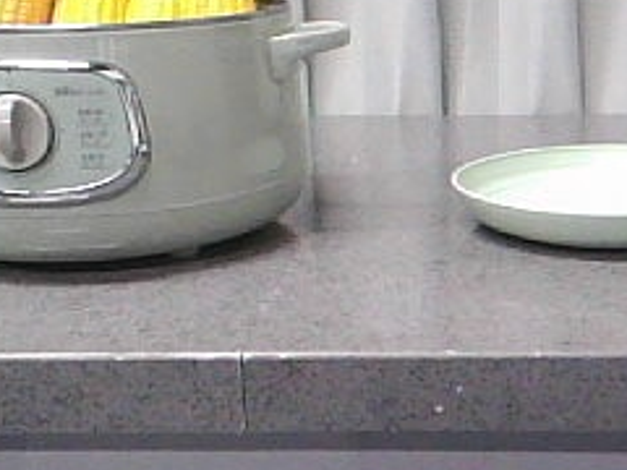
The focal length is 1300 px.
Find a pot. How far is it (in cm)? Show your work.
Location: (84, 142)
Endpoints: (90, 26), (92, 258)
Apparent size = sqrt((92 - 90)^2 + (258 - 26)^2) = 232 px
True size ≈ 12.3 cm
Depth = focal length * true size / apparent size = 1300 * 12.3 / 232 = 68.9 cm
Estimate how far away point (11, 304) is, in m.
0.672
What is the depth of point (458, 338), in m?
0.618
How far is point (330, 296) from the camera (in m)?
0.681
